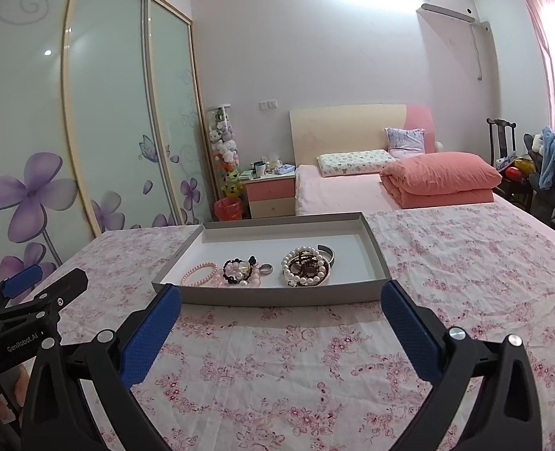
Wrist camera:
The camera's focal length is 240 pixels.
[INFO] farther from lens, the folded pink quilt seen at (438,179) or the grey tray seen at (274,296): the folded pink quilt
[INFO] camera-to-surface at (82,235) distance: 81.1 centimetres
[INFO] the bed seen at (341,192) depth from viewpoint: 153.2 centimetres
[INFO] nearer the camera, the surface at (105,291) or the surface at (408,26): the surface at (105,291)
